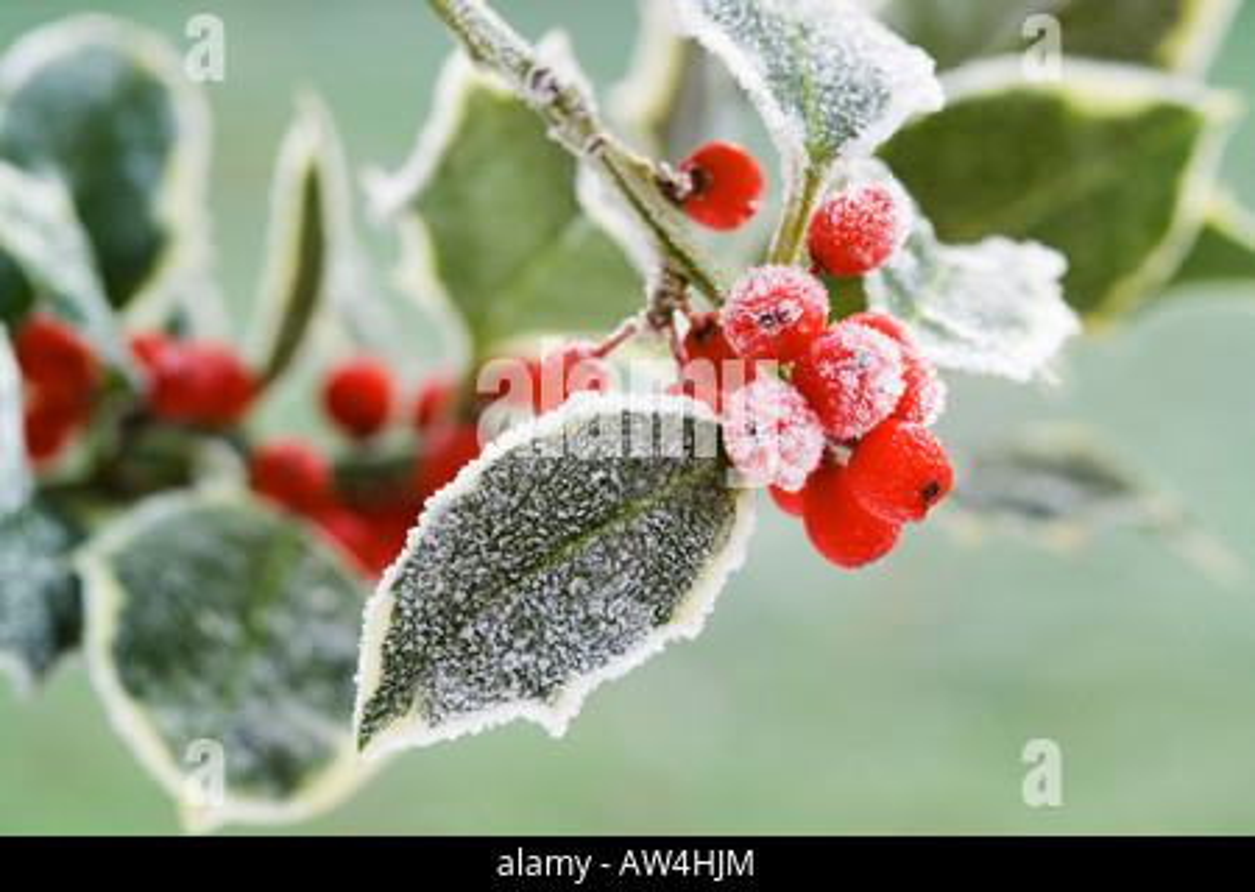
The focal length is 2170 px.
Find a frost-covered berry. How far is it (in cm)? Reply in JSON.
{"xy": [852, 380], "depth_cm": 17.5}
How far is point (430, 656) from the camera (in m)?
0.176
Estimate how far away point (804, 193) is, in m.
0.187
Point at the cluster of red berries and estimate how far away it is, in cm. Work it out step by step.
Position in the image: (826, 388)
Opposite edges: (815, 216), (863, 564)
Span in the image = sqrt((863 - 815)^2 + (564 - 216)^2) = 351 px
Actual span ≈ 2.9 cm
Depth = focal length * actual span / span in the image = 2170 * 2.9 / 351 = 17.9 cm
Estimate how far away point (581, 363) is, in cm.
19.4
